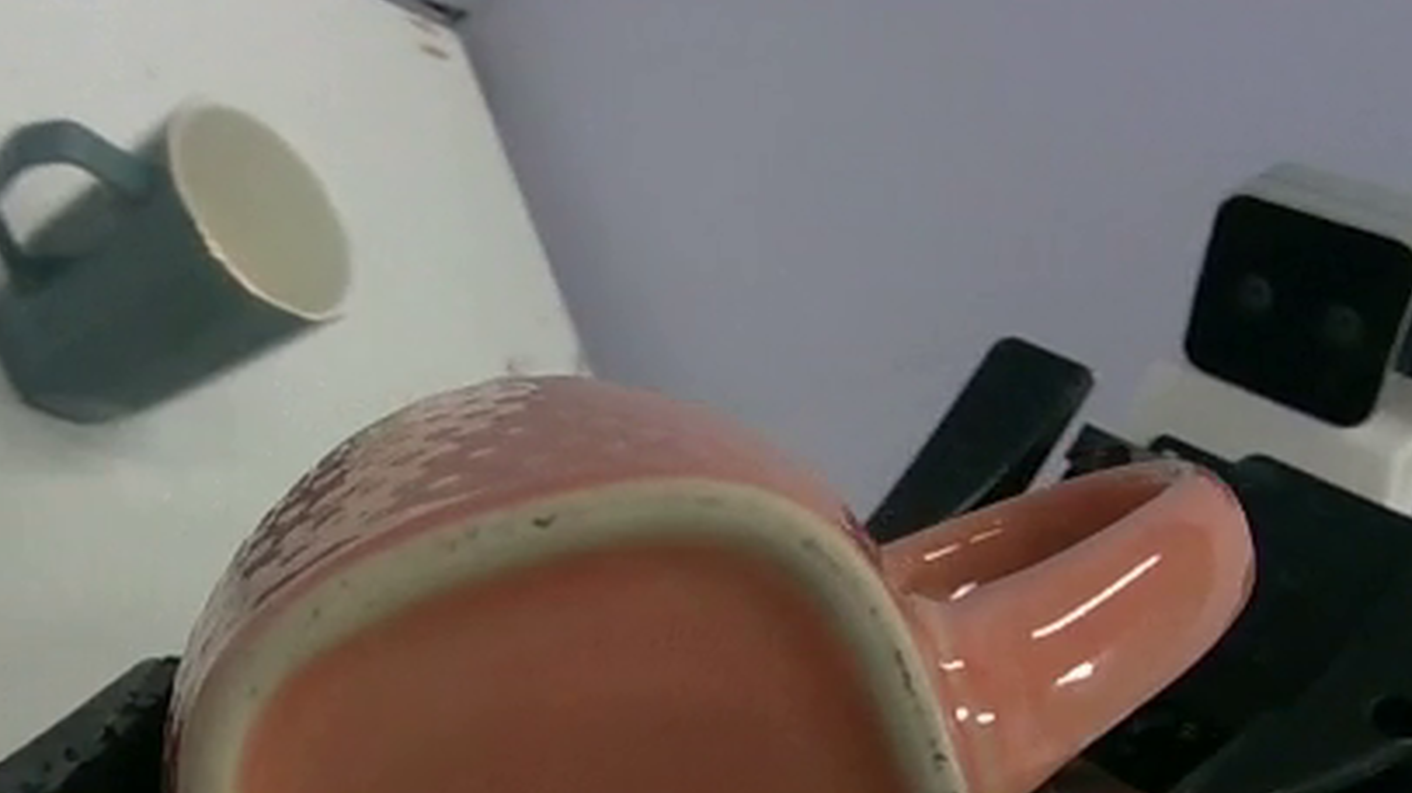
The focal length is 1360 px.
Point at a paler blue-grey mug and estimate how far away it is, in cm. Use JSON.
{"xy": [199, 252], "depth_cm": 41.7}
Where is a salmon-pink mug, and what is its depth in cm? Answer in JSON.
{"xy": [592, 773], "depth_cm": 10.2}
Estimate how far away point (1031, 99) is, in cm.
81.6
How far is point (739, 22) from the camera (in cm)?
89.0
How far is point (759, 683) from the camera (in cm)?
10.2
